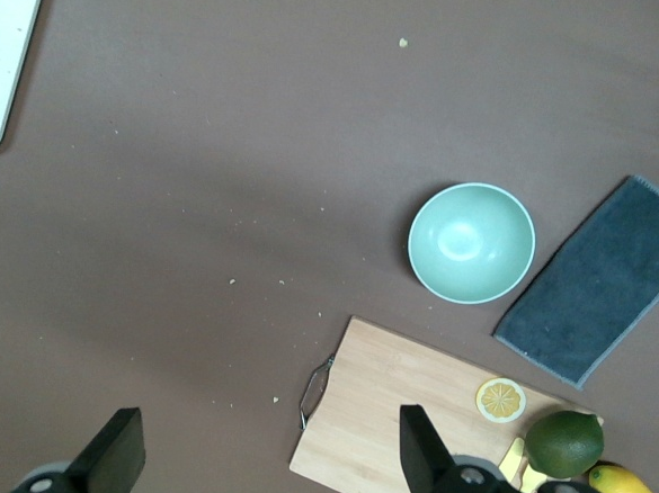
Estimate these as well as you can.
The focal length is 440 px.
**Question:** How far must the end effector move forward until its tips are level with the cutting board at 384,370?
Options: 79.4cm | 17.8cm | 37.6cm | 167.6cm
**Answer:** 37.6cm

**Question:** How far to the left or right of where the gripper is pointing is the cutting board at 384,370?
Options: right 12.0cm | left 12.0cm
**Answer:** right 12.0cm

